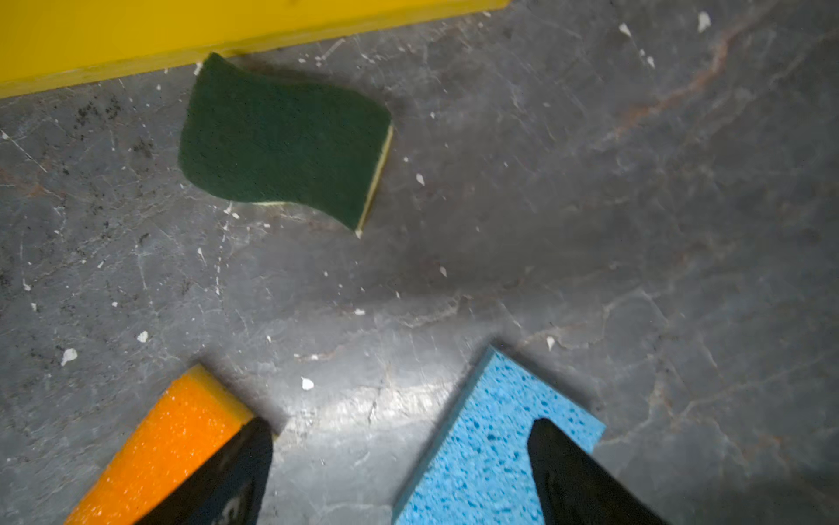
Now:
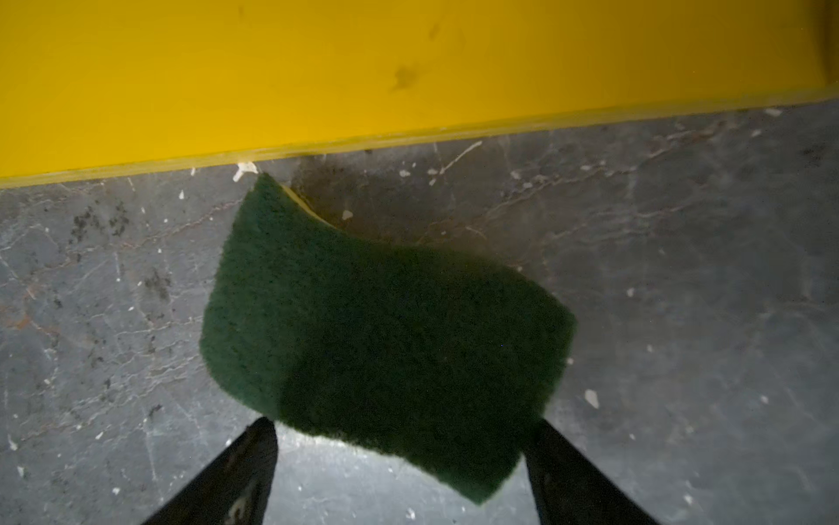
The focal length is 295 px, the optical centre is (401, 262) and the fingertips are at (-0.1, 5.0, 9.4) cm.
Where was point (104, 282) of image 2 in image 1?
[102, 152]
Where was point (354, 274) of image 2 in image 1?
[269, 96]
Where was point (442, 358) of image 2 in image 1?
[320, 136]
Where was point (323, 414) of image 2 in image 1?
[257, 183]
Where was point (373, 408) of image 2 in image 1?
[285, 170]
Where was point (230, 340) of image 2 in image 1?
[198, 147]
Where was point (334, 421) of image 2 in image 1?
[264, 185]
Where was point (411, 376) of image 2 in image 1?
[304, 147]
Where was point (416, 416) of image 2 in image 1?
[309, 171]
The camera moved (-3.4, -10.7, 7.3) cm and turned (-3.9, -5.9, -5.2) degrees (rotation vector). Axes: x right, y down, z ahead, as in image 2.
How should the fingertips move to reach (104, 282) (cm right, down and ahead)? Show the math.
In image 1: (102, 152)
Lens distortion: small
Without the rotation = (102, 152) rotated by (3.9, 5.9, 5.2) degrees = (161, 116)
Disparity in y = 116 - 282 = -166 px
Pixels from centre = 116 - 262 = -146 px
Depth = (focal length · move down - pixels from centre · move ahead) / disparity = (295 · (-10.7) - (-146) · 7.3) / (-166) = (-3156.5 - (-1065.8)) / (-166) = -2090.7 / (-166) = 12.6 cm
Right of the camera = (x - centre x) · depth / focal length = (104 - 401) · 12.6 / 295 = -12.7 cm
Down from the camera = (y - centre y) · depth / focal length = (282 - 262) · 12.6 / 295 = 0.9 cm
From the fingertips = (right, down, depth) - fingertips = (-12.7, 0.9, 12.6) - (-0.1, 5.0, 9.4) = (-12.6, -4.1, 3.2) cm
Would closing now pinch that exact spot? no
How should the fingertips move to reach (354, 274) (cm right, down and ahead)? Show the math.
In image 1: (269, 96)
Lens distortion: small, but non-square pixels can throw off triangulation
Estimated depth ≈ 9.1 cm
Right of the camera = (x - centre x) · depth / focal length = (354 - 401) · 9.1 / 295 = -1.4 cm
Down from the camera = (y - centre y) · depth / focal length = (274 - 262) · 9.1 / 295 = 0.4 cm
From the fingertips = (right, down, depth) - fingertips = (-1.4, 0.4, 9.1) - (-0.1, 5.0, 9.4) = (-1.3, -4.6, -0.3) cm
Would closing now pinch that exact spot? no
